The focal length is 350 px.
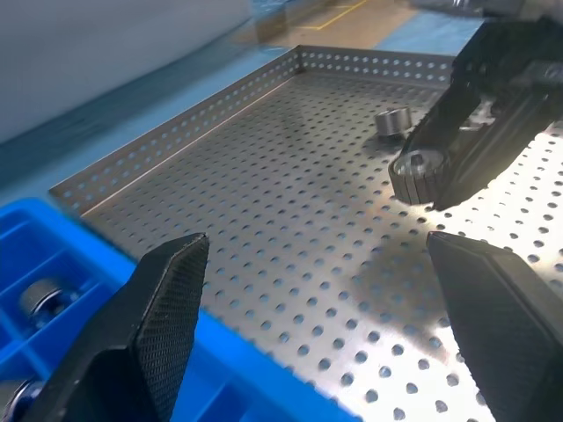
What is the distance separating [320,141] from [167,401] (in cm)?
33.9

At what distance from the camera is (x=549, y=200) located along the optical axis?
0.26m

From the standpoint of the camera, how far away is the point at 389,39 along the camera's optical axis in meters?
0.60

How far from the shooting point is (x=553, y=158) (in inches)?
11.45

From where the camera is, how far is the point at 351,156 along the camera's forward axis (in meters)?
0.35

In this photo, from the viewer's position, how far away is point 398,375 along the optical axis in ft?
0.60

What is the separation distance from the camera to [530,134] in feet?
0.56

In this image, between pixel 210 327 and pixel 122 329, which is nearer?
pixel 122 329

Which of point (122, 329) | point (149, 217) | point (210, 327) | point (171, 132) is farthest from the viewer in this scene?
point (171, 132)

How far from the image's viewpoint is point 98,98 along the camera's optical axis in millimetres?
613

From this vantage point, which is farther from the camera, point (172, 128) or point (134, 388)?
point (172, 128)

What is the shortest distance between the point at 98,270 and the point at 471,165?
22.9cm

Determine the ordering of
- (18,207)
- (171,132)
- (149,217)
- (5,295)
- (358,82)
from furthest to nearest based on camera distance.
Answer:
(358,82) → (171,132) → (149,217) → (18,207) → (5,295)

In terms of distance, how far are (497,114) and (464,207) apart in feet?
0.32

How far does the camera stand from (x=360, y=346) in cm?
19.9

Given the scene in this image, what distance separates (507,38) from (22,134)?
64.4 centimetres

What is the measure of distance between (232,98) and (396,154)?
239 mm

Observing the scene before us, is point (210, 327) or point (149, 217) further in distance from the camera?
point (149, 217)

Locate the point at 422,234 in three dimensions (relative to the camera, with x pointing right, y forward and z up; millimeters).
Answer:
(106, 256, -15)

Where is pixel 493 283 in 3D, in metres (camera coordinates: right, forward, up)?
(0.046, 0.074, -0.015)

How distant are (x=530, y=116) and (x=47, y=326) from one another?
11.16 inches

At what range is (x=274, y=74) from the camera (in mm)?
513

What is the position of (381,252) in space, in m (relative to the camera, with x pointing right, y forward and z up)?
(0.073, 0.250, -0.028)
